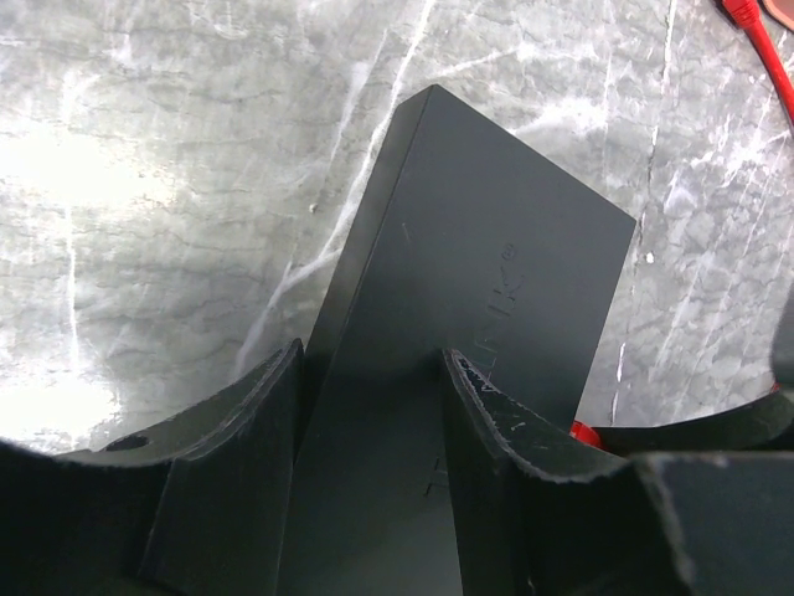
Quick one: lateral offset from the jaws to the red connector at pixel (x=748, y=24)?
Answer:
right: 7.1 inches
What distance separates the red connector at pixel (x=748, y=24) from the camera?
Answer:
9.5 inches
